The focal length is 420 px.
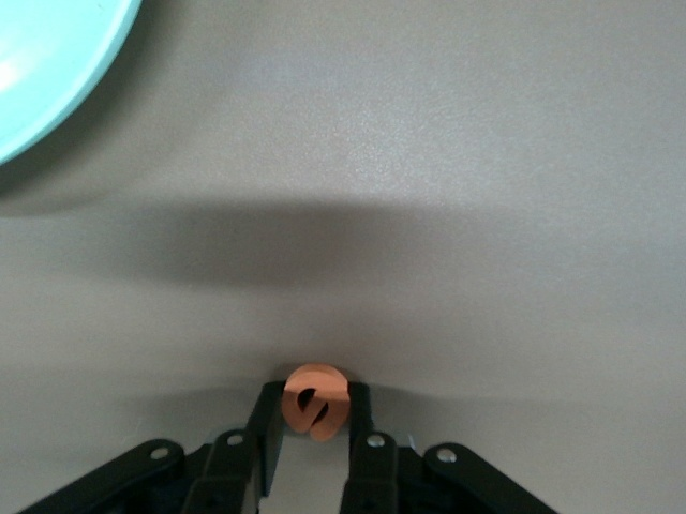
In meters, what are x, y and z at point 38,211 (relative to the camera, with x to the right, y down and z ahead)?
(-0.114, -0.018, 0.153)

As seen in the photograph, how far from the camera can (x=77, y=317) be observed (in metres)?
0.16

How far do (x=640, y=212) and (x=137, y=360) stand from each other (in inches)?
7.70

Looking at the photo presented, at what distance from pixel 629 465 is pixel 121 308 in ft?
0.68

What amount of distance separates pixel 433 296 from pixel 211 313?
8.3 cm

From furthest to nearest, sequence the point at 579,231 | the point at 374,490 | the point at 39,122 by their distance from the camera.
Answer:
the point at 579,231 → the point at 39,122 → the point at 374,490

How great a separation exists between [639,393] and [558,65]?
126 millimetres

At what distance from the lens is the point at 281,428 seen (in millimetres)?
156

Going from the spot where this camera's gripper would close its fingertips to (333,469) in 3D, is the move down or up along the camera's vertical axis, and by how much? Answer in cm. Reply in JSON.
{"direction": "down", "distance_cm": 2.3}

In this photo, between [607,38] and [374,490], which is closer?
[374,490]

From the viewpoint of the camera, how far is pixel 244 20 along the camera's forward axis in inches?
5.67

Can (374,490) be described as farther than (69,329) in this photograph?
No

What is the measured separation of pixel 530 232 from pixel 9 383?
20.7 centimetres

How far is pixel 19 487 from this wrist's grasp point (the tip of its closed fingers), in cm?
12.4

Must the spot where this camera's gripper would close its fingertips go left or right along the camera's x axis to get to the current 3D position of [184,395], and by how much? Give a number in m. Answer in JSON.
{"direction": "left", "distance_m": 0.051}

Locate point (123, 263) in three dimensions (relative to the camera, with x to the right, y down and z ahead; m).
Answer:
(-0.083, 0.002, 0.154)

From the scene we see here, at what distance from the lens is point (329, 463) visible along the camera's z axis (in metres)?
0.16

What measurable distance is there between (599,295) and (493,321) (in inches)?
1.60

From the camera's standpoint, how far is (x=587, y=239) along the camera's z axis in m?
0.15

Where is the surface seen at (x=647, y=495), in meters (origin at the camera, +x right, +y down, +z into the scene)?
(0.119, 0.093, 0.163)

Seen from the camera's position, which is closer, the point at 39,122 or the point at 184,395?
the point at 39,122

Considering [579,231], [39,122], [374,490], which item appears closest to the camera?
[374,490]

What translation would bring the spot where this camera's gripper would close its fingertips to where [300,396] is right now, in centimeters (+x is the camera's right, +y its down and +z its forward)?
(-0.6, -0.9, -1.2)

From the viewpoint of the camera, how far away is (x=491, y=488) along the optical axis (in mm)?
97

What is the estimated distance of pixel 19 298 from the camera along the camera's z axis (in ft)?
0.51

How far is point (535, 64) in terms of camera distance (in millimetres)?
144

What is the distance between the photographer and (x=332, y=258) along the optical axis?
153 millimetres
